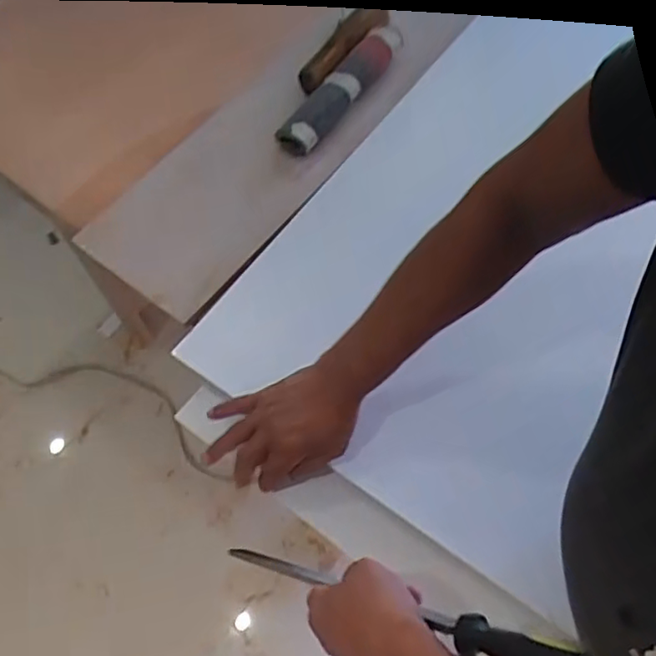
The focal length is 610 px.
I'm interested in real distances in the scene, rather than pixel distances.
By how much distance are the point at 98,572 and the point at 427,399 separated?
42.66 inches

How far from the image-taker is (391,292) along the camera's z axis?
0.557 meters

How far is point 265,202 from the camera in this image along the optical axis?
891mm

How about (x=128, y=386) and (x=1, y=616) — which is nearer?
(x=1, y=616)

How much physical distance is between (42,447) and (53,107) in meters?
1.221

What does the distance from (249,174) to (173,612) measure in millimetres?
1014

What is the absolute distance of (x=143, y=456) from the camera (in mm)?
1504

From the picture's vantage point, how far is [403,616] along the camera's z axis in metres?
0.426

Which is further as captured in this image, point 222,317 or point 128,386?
point 128,386

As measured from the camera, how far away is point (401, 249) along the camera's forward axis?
0.968 m

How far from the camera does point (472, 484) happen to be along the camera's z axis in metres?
0.622

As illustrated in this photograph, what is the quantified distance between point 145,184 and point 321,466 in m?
0.462

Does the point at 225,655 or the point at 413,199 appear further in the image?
the point at 225,655

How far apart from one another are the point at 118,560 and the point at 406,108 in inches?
45.92

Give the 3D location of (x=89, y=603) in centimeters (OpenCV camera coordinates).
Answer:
(-52.9, 61.2, 135.4)

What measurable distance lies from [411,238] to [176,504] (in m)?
0.907

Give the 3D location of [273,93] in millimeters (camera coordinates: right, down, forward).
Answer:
(-75, -321, 834)

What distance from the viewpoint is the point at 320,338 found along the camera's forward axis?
915 mm

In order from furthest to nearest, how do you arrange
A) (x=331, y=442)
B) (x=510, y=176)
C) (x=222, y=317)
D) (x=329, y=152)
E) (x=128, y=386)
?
(x=128, y=386) → (x=329, y=152) → (x=222, y=317) → (x=331, y=442) → (x=510, y=176)

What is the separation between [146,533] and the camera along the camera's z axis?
144.0cm

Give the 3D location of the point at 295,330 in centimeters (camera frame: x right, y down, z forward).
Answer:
(-4.6, 0.3, 87.5)

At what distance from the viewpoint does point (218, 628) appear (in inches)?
52.60

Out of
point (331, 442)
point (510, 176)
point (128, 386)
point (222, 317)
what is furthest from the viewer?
point (128, 386)
